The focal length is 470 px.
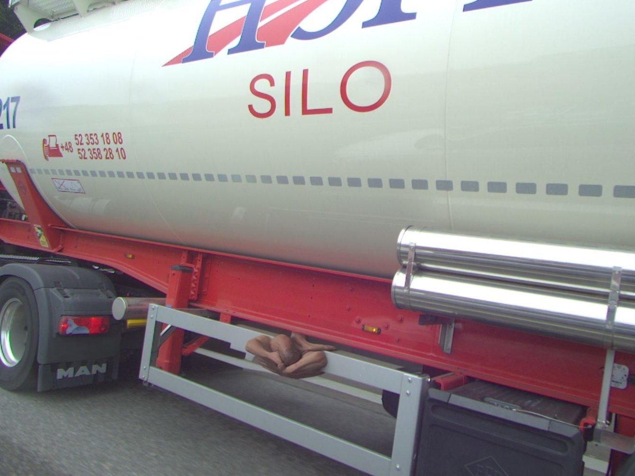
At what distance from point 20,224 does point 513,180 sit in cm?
643

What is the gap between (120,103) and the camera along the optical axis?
374cm

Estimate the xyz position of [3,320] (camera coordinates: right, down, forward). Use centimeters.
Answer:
(-284, 73, 457)

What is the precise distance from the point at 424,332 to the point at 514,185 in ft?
3.30

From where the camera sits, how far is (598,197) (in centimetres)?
194

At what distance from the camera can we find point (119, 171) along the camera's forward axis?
3.95 metres

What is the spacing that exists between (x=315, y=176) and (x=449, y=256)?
0.86 m

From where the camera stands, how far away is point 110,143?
3.91 meters

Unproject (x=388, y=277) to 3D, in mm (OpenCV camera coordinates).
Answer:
(444, 233, 2894)

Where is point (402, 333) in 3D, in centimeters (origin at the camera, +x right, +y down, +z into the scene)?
(50, 54, 270)

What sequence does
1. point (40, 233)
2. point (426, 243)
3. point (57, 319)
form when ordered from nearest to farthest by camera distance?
point (426, 243)
point (57, 319)
point (40, 233)

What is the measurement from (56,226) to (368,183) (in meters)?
4.02

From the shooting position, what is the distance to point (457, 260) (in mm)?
2452

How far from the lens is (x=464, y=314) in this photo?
8.21ft

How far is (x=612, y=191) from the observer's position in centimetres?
175

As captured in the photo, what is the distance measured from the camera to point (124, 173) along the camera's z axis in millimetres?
3886

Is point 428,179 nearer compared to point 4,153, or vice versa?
point 428,179

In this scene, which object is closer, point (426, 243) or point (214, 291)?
point (426, 243)

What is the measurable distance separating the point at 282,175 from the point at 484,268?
1.29 meters

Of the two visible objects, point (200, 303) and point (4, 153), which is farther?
point (4, 153)

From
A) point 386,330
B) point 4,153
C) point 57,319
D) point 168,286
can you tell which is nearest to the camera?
point 386,330

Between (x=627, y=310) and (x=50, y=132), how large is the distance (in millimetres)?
4844

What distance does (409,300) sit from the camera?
2689mm
